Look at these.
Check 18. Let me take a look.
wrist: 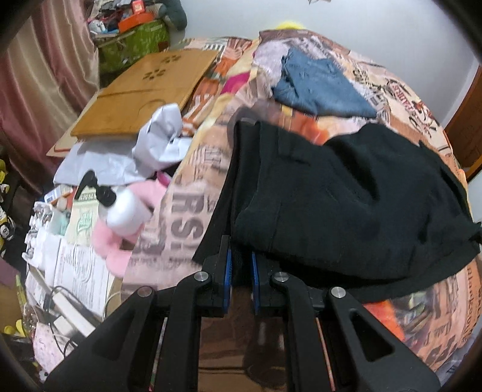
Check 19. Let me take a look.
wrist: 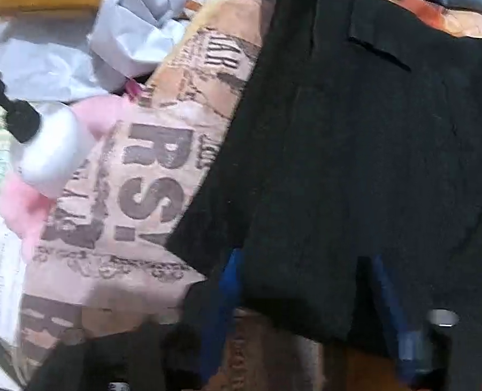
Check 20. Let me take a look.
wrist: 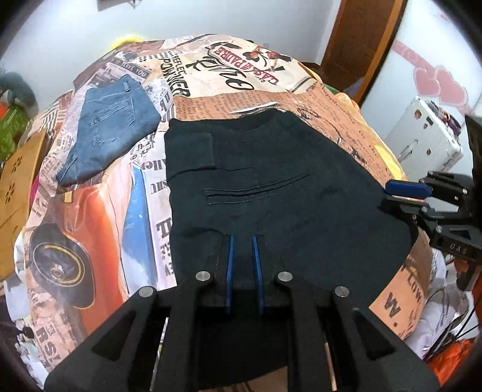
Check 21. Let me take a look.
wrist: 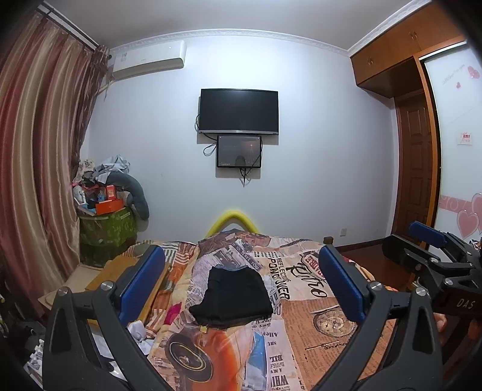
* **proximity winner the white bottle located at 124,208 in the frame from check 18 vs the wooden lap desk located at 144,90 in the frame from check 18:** The white bottle.
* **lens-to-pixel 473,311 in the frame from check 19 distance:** 9.5cm.
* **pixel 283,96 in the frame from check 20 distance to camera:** 38.6cm.
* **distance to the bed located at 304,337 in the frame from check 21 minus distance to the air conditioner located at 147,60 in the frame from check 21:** -96.8cm.
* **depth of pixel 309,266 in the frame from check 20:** 12.2cm.
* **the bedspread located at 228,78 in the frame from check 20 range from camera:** 36.1cm.
